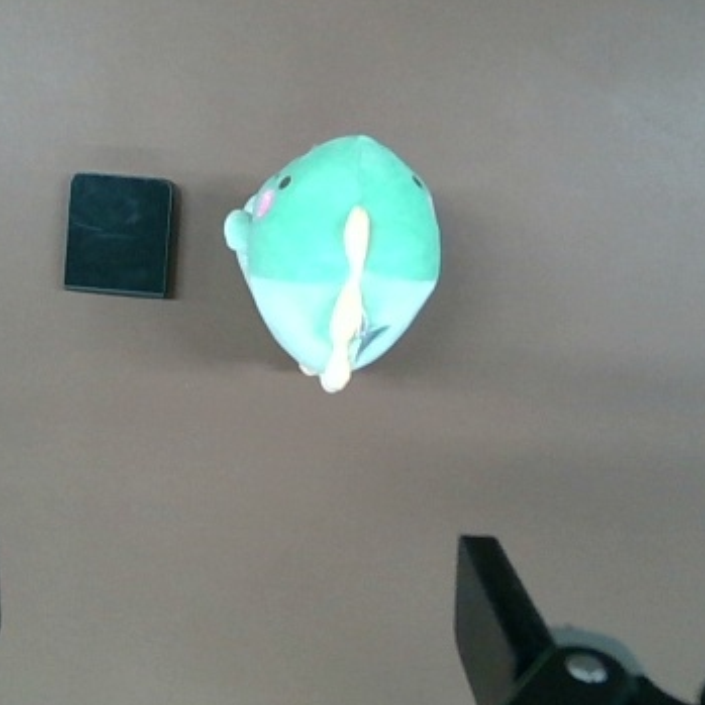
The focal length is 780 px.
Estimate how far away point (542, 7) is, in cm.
54.7
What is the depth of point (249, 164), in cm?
55.5
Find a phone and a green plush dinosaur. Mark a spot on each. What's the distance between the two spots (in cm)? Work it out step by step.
Phone: pixel (118, 237), depth ≈ 55.2 cm
Green plush dinosaur: pixel (340, 257), depth ≈ 38.2 cm
Offset in the image plane ≈ 14.6 cm
Depth offset = 55.2 − 38.2 = 17.0 cm
Total distance = √(offset in the image plane² + depth offset²) = √(14.6² + 17.0²) = 22.4 cm
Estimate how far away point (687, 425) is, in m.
0.576
